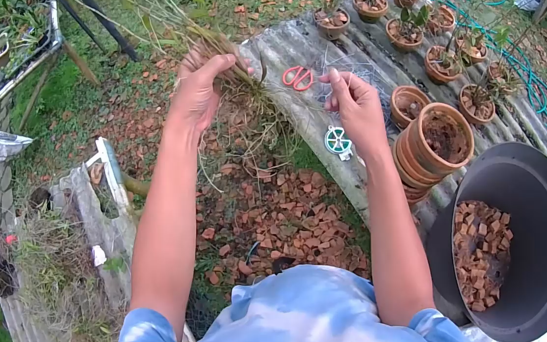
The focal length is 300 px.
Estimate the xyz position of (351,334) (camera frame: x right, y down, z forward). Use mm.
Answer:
(78, 152, 250)

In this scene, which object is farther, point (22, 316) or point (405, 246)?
point (22, 316)

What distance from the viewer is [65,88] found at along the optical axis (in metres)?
1.923

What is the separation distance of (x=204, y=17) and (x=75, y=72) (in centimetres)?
118.3

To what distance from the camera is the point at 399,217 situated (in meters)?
0.397

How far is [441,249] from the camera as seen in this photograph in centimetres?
79.8

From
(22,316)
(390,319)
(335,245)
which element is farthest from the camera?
(335,245)

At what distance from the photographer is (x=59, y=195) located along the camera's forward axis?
3.335ft

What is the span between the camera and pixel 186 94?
0.372 metres

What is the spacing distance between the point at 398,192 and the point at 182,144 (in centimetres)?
30.6

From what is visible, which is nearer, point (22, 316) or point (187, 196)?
point (187, 196)

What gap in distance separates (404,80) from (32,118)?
8.485 feet

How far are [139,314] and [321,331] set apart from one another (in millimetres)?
207

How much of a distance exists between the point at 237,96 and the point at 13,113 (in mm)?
2648

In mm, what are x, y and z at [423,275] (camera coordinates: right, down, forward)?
(217, 141, 372)

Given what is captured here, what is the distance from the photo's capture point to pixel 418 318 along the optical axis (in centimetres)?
32.1

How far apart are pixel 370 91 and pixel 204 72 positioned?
0.233 metres

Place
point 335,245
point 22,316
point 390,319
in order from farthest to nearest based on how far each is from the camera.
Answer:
1. point 335,245
2. point 22,316
3. point 390,319

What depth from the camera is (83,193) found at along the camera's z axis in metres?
1.005

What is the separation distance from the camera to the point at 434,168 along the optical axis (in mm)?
576

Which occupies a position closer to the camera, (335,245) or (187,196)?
(187,196)

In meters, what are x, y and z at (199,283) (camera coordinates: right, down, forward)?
(-0.365, 0.555, 1.396)

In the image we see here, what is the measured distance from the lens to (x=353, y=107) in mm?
420
